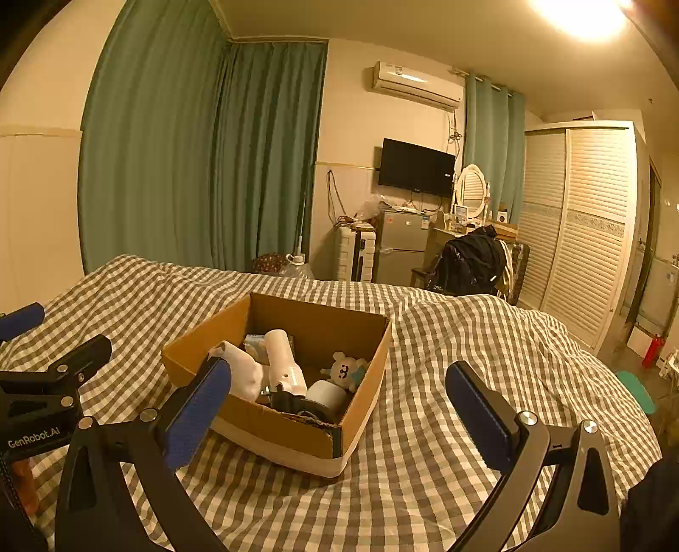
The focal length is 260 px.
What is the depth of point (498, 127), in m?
2.032
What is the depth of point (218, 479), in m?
0.201
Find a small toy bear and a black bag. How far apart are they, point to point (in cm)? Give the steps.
Small toy bear: pixel (347, 372), depth: about 32.9 cm
Black bag: pixel (470, 263), depth: about 129.5 cm
Difference in the image plane: about 73.9 cm
Depth difference = 129.5 - 32.9 = 96.6 cm
Distance = sqrt(difference in the image plane^2 + depth difference^2) = sqrt(73.9^2 + 96.6^2) = 121.6 cm
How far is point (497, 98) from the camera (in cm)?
191.4
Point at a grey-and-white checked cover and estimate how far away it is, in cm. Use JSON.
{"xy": [416, 480], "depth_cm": 17.5}
